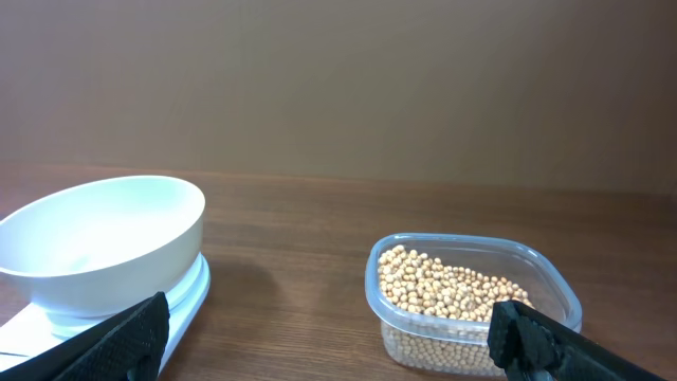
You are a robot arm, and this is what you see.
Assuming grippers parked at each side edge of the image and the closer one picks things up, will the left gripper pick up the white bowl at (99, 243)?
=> yes
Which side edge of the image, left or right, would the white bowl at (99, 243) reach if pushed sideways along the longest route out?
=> right
